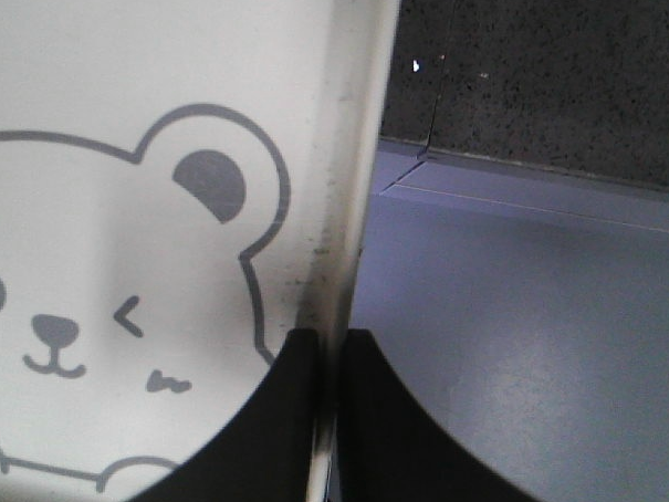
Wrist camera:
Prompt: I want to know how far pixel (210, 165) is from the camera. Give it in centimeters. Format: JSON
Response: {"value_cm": 12}

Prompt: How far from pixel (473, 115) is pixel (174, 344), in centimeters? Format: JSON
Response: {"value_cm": 18}

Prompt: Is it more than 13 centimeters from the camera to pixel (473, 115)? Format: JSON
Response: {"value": true}

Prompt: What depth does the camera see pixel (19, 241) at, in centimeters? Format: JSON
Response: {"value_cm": 13}

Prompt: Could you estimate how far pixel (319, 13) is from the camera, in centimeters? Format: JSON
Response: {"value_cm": 12}

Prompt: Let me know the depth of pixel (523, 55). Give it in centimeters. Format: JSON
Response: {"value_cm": 26}

